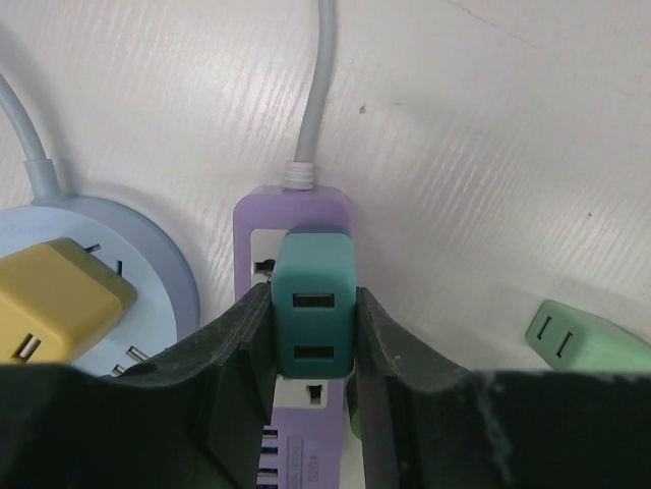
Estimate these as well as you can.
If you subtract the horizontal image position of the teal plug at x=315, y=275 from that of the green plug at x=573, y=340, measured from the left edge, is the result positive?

yes

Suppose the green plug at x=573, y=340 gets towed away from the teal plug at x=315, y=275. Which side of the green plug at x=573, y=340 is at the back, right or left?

left

